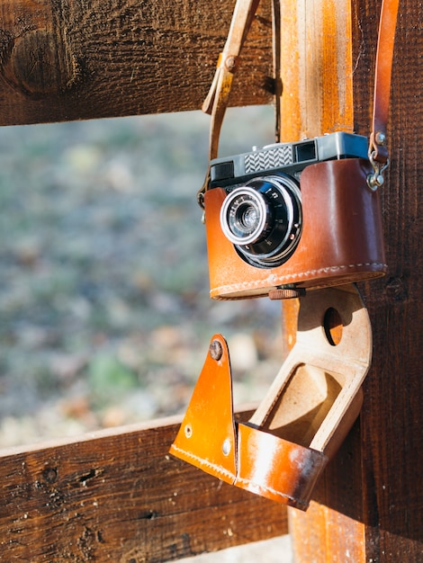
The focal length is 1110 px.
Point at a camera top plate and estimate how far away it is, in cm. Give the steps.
Position in the image: (286, 158)
Edges: (211, 174), (367, 140)
Size in the image = √((367 − 211)² + (174 − 140)²) = 160 px
True size ≈ 10.1 cm
Distance = focal length × true size ÷ size in the image = 1110 × 10.1 ÷ 160 = 70.1 cm
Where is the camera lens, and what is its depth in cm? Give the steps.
Position in the image: (264, 219)
Edges: (256, 265), (272, 175)
Size in the image = √((272 − 256)² + (265 − 175)²) = 91 px
True size ≈ 5.7 cm
Distance = focal length × true size ÷ size in the image = 1110 × 5.7 ÷ 91 = 69.5 cm
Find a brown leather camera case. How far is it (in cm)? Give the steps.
Position in the image: (321, 237)
Edges: (210, 277), (379, 207)
Size in the image = √((379 − 210)² + (277 − 207)²) = 183 px
True size ≈ 11.3 cm
Distance = focal length × true size ÷ size in the image = 1110 × 11.3 ÷ 183 = 68.5 cm
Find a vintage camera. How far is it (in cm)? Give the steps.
Position in the image: (292, 218)
Edges: (208, 250), (375, 191)
Size in the image = √((375 − 208)² + (250 − 191)²) = 177 px
True size ≈ 11.1 cm
Distance = focal length × true size ÷ size in the image = 1110 × 11.1 ÷ 177 = 69.6 cm
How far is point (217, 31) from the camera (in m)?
0.78
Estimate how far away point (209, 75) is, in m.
0.79
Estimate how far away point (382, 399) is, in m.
0.76
